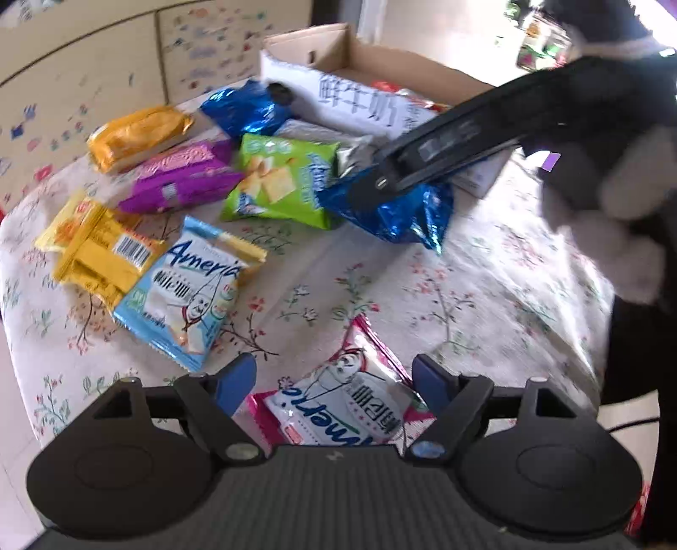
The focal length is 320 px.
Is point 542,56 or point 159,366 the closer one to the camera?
point 159,366

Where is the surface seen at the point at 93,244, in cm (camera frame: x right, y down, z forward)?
(-17.2, -2.8, 17.5)

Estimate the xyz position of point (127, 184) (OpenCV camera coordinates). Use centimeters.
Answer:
(-20.2, -9.7, 24.9)

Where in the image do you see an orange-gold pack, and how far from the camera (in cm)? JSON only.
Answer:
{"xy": [135, 135], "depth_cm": 24.3}

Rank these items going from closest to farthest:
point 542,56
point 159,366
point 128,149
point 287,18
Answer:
point 159,366 < point 128,149 < point 287,18 < point 542,56

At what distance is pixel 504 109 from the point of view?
9.0cm

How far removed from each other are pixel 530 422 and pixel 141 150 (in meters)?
0.357

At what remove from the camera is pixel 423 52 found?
20.70 inches

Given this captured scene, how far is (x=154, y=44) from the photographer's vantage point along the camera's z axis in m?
0.256

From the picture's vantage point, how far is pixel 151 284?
0.577 ft

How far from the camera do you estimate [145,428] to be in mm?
61

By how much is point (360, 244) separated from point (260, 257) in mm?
75

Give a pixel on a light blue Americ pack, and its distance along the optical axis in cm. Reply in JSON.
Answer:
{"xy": [185, 291], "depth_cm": 17.8}

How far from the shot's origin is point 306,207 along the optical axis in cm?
21.9

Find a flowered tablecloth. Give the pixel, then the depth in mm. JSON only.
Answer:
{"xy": [486, 275], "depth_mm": 229}

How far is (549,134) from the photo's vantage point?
9.3cm

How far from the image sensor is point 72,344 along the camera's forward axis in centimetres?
15.6

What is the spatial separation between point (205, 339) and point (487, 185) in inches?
10.58

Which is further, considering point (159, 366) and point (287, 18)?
point (287, 18)

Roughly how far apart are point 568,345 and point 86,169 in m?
0.521
